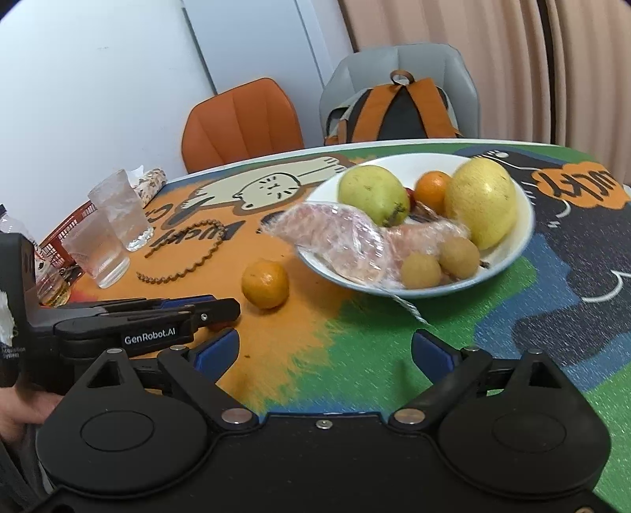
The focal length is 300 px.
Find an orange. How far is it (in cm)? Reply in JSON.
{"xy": [265, 283], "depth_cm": 22.2}
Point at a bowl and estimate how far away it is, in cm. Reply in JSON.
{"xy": [525, 237], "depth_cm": 16.7}
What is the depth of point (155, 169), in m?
0.657
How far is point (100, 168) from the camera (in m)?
0.700
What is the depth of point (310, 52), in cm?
88.6
